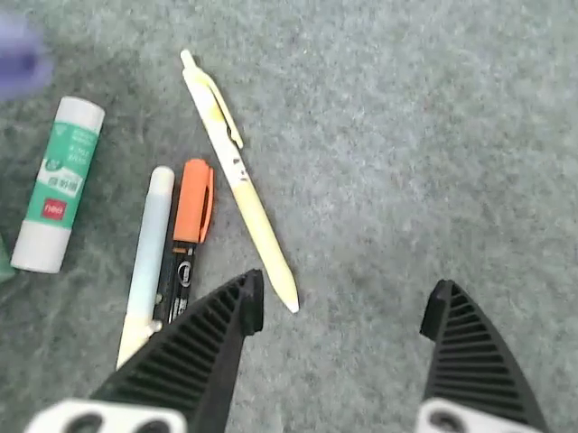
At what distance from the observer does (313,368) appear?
204mm

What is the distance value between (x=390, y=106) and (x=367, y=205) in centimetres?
6.1

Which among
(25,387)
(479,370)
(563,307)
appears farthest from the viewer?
(563,307)

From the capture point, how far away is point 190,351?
95 millimetres

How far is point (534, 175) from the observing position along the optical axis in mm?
239

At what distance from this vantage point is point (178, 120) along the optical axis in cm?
22.2

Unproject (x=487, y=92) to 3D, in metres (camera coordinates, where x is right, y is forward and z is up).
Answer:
(0.114, 0.247, 0.075)

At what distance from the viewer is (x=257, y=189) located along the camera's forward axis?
0.720 ft

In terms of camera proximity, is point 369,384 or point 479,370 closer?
point 479,370

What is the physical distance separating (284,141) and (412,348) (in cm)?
13.0

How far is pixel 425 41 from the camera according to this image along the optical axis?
9.80 inches

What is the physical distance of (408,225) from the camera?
0.225 meters

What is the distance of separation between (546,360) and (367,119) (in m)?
0.163

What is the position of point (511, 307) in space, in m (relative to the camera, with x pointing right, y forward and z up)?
(0.116, 0.222, -0.049)

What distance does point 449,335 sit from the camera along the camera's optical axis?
0.099m

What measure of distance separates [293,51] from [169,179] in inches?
4.09

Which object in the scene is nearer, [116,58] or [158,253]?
[158,253]

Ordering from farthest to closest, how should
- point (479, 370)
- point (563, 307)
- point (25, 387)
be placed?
point (563, 307) → point (25, 387) → point (479, 370)

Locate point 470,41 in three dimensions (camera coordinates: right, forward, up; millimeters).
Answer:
(106, 252, 109)

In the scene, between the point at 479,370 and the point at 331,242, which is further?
the point at 331,242

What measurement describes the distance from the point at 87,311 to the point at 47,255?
0.108ft

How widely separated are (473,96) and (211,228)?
0.172m

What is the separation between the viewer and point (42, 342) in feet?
0.634
